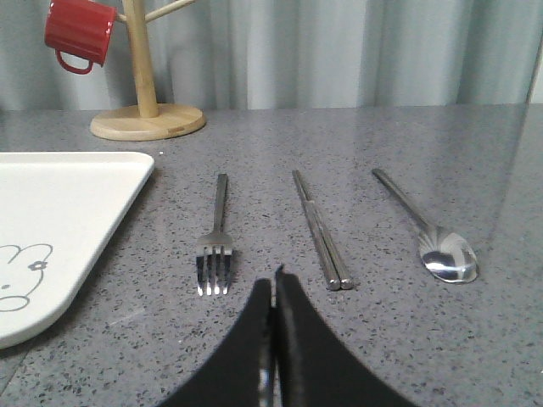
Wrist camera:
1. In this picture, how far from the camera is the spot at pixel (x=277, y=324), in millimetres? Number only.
89
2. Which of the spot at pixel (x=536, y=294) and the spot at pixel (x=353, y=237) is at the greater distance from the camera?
spot at pixel (x=353, y=237)
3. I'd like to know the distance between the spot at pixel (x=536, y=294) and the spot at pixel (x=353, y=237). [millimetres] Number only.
117
